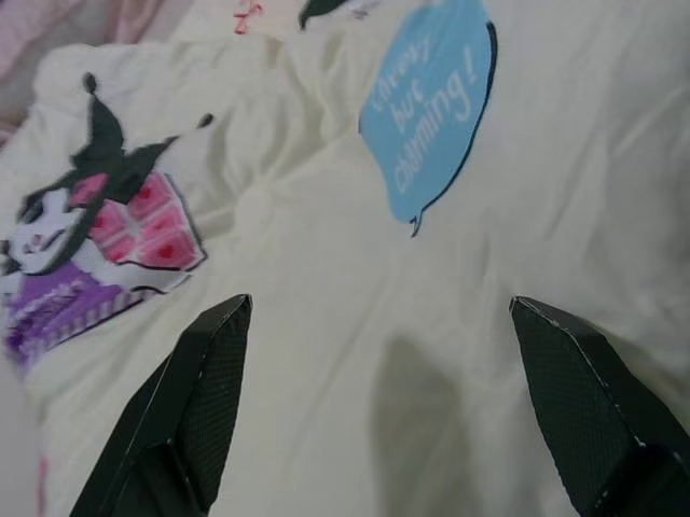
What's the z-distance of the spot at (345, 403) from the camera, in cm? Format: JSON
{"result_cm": 13.9}
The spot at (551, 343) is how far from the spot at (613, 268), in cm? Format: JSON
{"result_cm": 2.7}
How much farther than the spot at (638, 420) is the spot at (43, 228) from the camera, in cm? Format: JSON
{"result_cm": 20.9}
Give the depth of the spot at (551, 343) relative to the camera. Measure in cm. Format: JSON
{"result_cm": 9.2}
